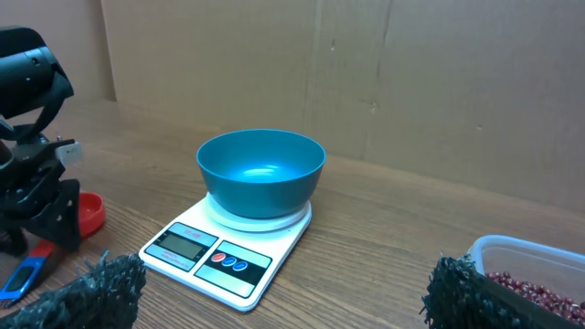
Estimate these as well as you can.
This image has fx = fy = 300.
Q: The round blue bowl — how wide is it in reality?
A: 136 mm
B: 82 mm
A: A
Q: What's the camera's distance to the scale?
A: 1628 mm
B: 741 mm
C: 338 mm
D: 3574 mm
A: C
Q: what is distance between the display @ (177, 245) and the scale @ (218, 250)
A: 24 mm
B: 49 mm
C: 71 mm
D: 35 mm
A: B
